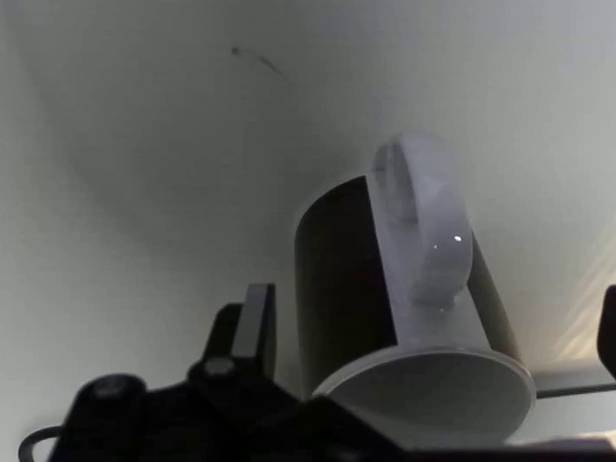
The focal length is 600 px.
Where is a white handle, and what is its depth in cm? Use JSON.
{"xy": [425, 200], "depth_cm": 19.5}
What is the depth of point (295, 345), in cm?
35.9
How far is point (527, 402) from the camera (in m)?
0.226
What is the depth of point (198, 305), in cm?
32.4
